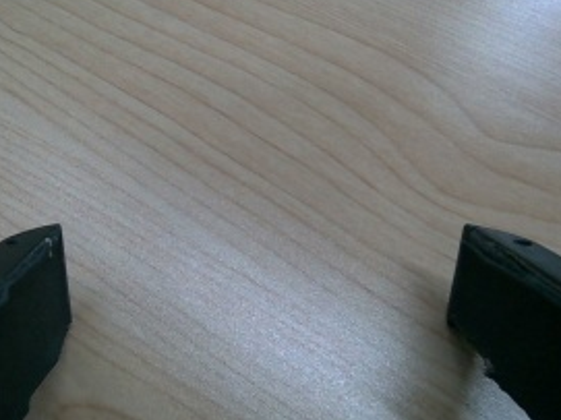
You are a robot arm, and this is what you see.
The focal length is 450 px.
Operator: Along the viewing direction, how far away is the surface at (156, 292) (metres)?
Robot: Estimated at 0.100 m.
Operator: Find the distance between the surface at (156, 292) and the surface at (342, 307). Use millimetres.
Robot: ~43 mm
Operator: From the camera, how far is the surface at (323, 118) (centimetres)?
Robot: Close to 13.1 cm.
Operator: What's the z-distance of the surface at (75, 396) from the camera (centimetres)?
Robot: 8.7 cm from the camera.
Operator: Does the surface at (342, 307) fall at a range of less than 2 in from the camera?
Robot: no
